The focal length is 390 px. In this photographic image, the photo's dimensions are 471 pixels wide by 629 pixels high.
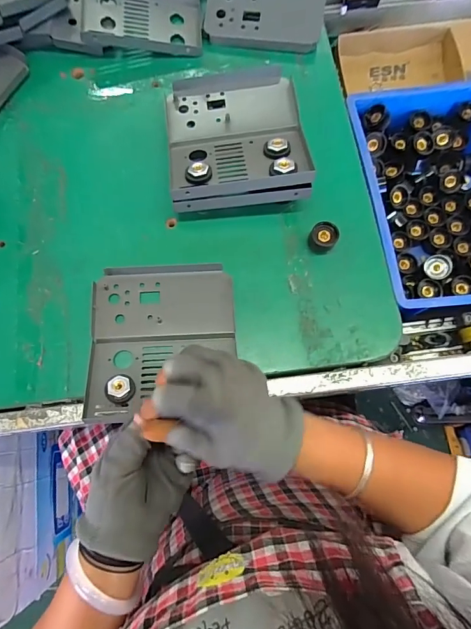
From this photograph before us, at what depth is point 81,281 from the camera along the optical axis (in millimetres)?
427

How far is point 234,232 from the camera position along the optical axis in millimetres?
473

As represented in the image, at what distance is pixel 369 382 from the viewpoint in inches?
17.00

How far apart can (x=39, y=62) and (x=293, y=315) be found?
48.0 cm

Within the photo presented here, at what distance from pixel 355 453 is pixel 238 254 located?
25.4 cm

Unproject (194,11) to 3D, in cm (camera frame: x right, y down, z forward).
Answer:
(-6.0, -42.1, 55.1)

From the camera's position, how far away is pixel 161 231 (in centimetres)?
46.6

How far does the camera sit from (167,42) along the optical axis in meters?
0.534

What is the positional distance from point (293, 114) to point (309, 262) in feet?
0.605

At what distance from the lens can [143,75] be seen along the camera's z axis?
539 millimetres

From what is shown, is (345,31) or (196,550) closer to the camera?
(196,550)

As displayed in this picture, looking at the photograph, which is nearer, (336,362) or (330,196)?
(336,362)

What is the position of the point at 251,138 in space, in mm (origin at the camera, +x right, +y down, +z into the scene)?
(17, -211, 476)

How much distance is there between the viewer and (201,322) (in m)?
0.430

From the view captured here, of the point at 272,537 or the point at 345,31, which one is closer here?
the point at 272,537

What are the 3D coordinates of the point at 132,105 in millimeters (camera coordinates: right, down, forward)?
(-140, -278, 515)

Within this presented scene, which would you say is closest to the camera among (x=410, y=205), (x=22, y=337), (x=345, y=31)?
(x=22, y=337)

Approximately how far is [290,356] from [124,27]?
1.607 feet

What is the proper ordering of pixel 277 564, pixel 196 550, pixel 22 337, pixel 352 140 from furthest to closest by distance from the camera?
pixel 352 140, pixel 22 337, pixel 196 550, pixel 277 564

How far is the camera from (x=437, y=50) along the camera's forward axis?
0.643 meters

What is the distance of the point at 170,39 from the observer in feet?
1.754

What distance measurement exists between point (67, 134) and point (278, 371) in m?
0.405

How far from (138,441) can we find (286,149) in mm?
354
